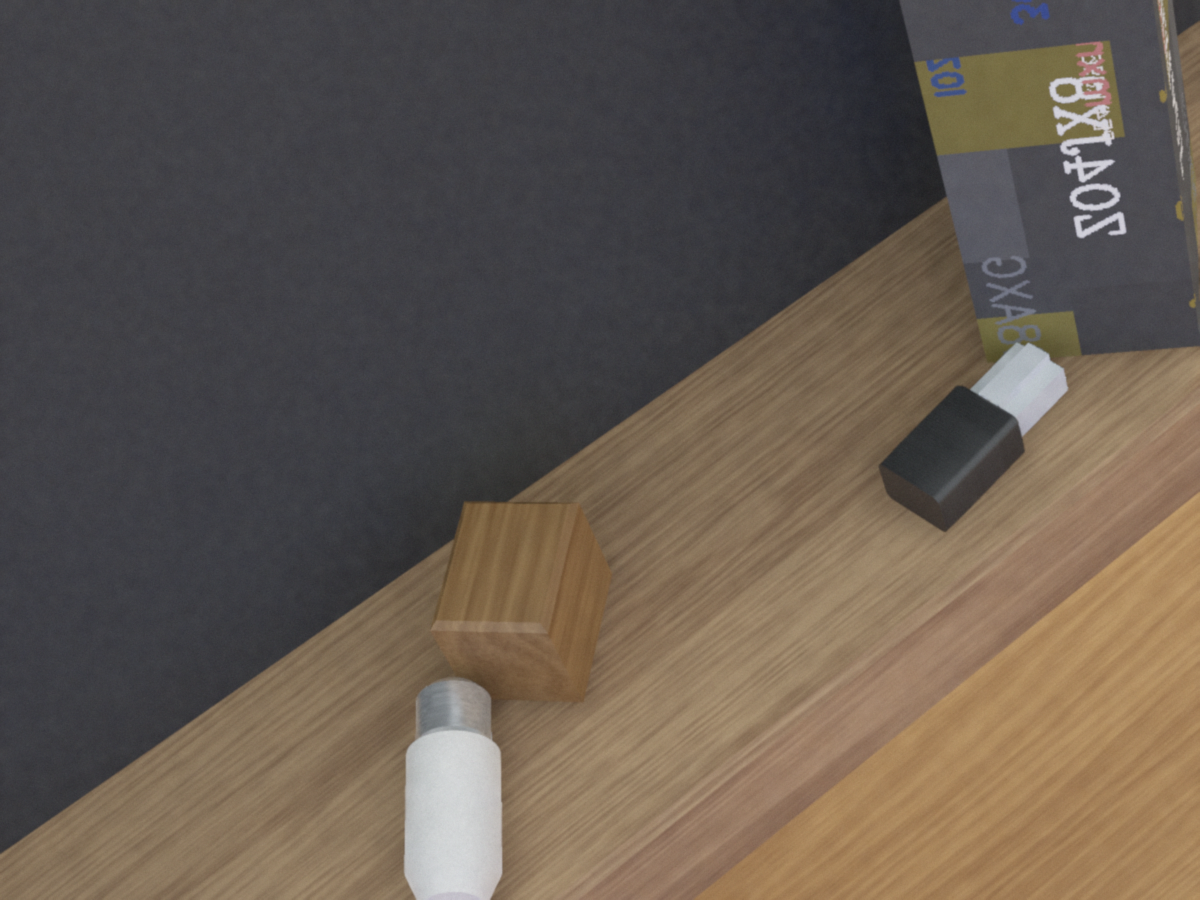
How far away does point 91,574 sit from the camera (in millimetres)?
479

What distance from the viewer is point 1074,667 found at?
126.6 cm

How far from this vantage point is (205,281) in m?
0.452

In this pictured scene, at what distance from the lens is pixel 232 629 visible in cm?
50.9

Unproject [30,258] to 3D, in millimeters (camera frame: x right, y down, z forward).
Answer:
(-93, -31, 429)

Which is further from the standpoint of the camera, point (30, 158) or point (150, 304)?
point (150, 304)

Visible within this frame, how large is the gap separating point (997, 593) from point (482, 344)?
0.355 feet

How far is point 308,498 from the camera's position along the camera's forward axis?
49.8cm

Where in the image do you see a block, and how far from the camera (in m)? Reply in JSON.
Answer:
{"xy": [523, 600], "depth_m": 0.480}

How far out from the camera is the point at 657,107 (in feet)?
1.594

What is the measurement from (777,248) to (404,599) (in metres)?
0.102

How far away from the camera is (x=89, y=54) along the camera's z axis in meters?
0.411

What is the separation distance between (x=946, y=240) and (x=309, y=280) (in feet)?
0.473

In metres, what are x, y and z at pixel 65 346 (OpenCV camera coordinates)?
(-0.090, -0.017, 0.444)

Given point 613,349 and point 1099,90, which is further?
point 613,349

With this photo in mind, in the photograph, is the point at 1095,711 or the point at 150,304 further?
the point at 1095,711

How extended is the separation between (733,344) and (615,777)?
10.1 cm

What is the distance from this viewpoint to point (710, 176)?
0.505 meters
